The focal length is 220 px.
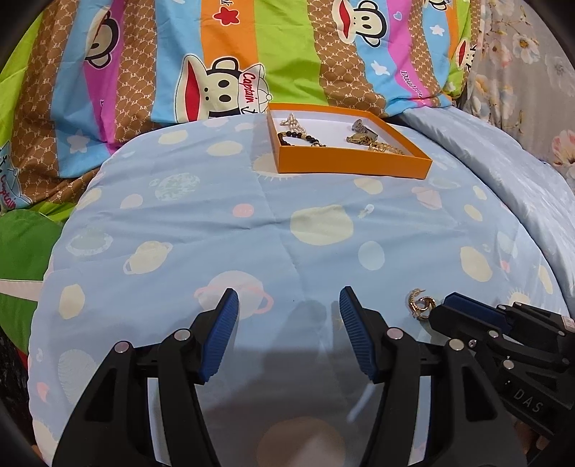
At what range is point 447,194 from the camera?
242mm

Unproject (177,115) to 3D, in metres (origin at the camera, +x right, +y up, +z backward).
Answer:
(-0.231, 0.247, -0.377)

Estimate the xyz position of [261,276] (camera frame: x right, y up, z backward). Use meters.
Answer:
(-0.018, -0.030, -0.148)

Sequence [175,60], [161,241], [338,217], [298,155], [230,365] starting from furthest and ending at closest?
[175,60]
[298,155]
[338,217]
[161,241]
[230,365]

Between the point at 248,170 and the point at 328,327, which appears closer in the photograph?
the point at 328,327

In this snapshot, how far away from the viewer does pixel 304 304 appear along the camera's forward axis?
13.6 cm

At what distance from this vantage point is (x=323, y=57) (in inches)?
16.13

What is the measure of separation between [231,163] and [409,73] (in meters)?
0.703

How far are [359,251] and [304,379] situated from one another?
104mm

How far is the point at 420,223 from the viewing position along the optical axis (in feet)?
0.635

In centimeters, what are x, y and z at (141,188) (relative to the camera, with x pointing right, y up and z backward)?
(-16.5, 5.1, -20.9)

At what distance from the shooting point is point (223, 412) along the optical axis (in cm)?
8.6

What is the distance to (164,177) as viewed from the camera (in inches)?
8.76

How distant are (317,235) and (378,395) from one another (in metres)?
0.127

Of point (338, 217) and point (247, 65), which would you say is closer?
point (338, 217)

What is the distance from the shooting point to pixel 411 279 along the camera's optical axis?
15.0cm

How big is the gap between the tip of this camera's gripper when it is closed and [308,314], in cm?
2.1

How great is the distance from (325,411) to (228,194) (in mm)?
193

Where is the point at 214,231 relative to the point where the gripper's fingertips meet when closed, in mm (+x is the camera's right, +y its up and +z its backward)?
(-59, 36, -42)

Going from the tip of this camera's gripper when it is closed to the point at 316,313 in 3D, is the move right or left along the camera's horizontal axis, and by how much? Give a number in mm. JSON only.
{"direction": "right", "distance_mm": 19}

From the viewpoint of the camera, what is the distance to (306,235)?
175 millimetres

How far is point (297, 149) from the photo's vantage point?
0.214 meters

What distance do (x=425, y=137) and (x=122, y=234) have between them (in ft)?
1.904

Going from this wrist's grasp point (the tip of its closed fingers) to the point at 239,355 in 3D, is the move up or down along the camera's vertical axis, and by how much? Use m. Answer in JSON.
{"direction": "down", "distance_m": 0.035}

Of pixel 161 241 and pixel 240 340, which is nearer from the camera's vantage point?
pixel 240 340

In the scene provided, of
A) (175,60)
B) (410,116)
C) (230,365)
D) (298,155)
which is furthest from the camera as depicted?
(410,116)

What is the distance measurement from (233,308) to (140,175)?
22.3cm
